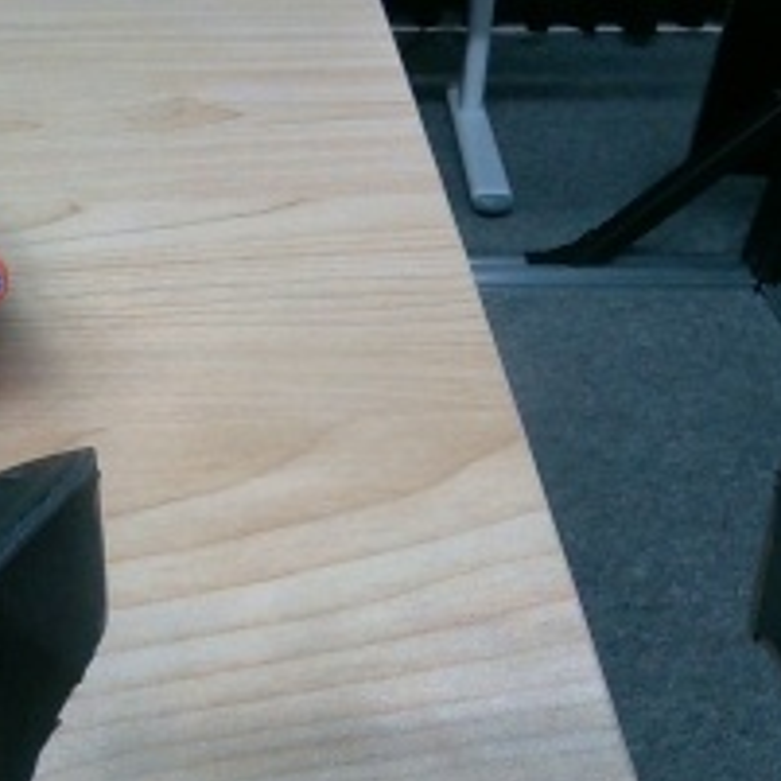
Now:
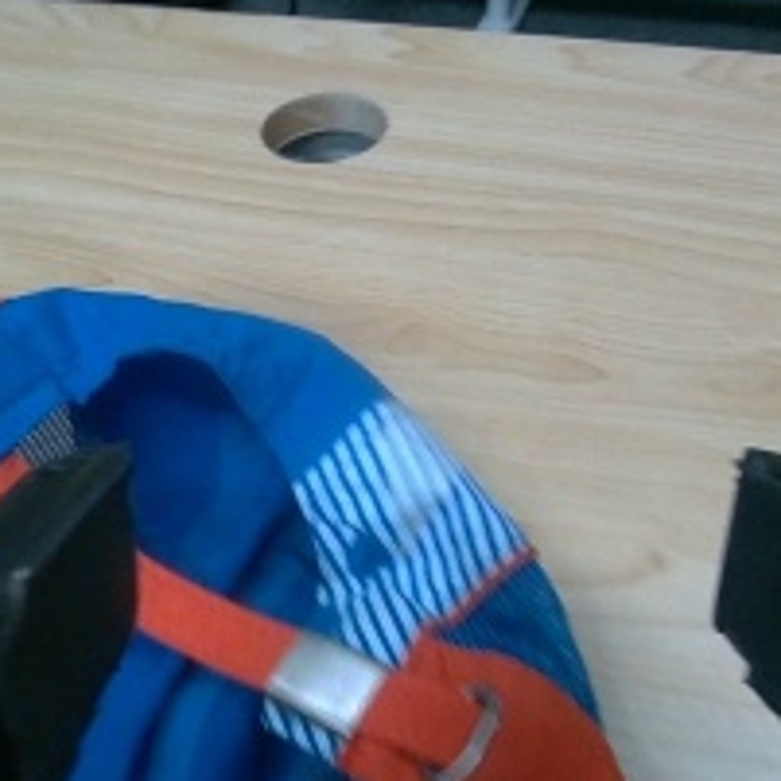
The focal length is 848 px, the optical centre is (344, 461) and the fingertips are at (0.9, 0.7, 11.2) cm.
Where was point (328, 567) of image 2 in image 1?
out of view
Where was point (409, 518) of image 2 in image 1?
out of view
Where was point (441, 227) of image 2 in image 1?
out of view
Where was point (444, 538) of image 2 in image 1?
out of view
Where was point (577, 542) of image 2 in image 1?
[7, 210]
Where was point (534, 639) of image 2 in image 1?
out of view
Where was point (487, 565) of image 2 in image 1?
out of view
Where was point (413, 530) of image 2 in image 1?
out of view
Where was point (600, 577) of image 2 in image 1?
[25, 224]
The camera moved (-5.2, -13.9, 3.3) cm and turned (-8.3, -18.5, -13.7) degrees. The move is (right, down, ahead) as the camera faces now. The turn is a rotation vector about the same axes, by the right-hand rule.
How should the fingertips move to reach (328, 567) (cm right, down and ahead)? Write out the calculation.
Match in image 1: out of view, so can't triangulate
Depth by eye: about 18.3 cm
Right of the camera = (x - centre x) * depth / focal length = (328 - 344) * 18.3 / 848 = -0.3 cm
Down from the camera = (y - centre y) * depth / focal length = (567 - 461) * 18.3 / 848 = 2.3 cm
From the fingertips = (right, down, depth) - fingertips = (-0.3, 2.3, 18.3) - (0.9, 0.7, 11.2) = (-1.2, 1.6, 7.1) cm
Between the fingers? no
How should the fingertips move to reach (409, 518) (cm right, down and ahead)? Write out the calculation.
Match in image 1: out of view, so can't triangulate
Depth by eye: about 18.4 cm
Right of the camera = (x - centre x) * depth / focal length = (409 - 344) * 18.4 / 848 = 1.4 cm
Down from the camera = (y - centre y) * depth / focal length = (518 - 461) * 18.4 / 848 = 1.2 cm
From the fingertips = (right, down, depth) - fingertips = (1.4, 1.2, 18.4) - (0.9, 0.7, 11.2) = (0.5, 0.5, 7.2) cm
Between the fingers? no
